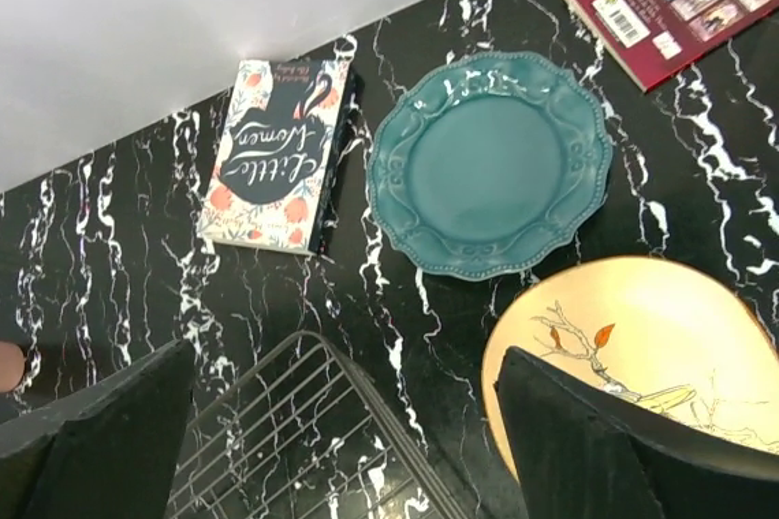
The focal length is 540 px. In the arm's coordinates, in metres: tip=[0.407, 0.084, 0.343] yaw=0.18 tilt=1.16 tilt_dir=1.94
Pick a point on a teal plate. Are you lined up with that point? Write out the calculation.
Teal plate: at (492, 156)
Where the gripper would land, going straight down: (509, 398)
Offset right in the picture ≈ 0.005 m (measured in the arm's xy plane; from this camera angle, the point appears left of the landing spot)
Offset up in the picture ≈ 0.210 m
Picture right, in the arm's axes = (cos(yaw), sin(yaw)) = (cos(0.18), sin(0.18)) = (0.984, 0.179)
Picture up, in the arm's axes = (-sin(yaw), cos(yaw)) = (-0.179, 0.984)
Move = offset right * picture right + offset up * picture up = 0.005 * (0.984, 0.179) + 0.210 * (-0.179, 0.984) = (-0.033, 0.208) m
New position = tip + move = (0.407, 0.084) + (-0.033, 0.208) = (0.374, 0.292) m
Length of the move = sqrt((-0.033)^2 + 0.208^2) = 0.211 m
Lined up (within 0.02 m)? 0.211 >= 0.02, so no
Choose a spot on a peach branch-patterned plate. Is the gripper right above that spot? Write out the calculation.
Peach branch-patterned plate: at (647, 329)
Where the gripper would land, going straight down: (509, 398)
Offset right in the picture ≈ 0.105 m
Offset up in the picture ≈ 0.047 m
Picture right, in the arm's axes = (cos(yaw), sin(yaw)) = (cos(0.18), sin(0.18)) = (0.984, 0.179)
Picture up, in the arm's axes = (-sin(yaw), cos(yaw)) = (-0.179, 0.984)
Move = offset right * picture right + offset up * picture up = 0.105 * (0.984, 0.179) + 0.047 * (-0.179, 0.984) = (0.095, 0.065) m
New position = tip + move = (0.407, 0.084) + (0.095, 0.065) = (0.502, 0.149) m
Length of the move = sqrt(0.095^2 + 0.065^2) = 0.115 m
Lined up (within 0.02 m)? 0.115 >= 0.02, so no
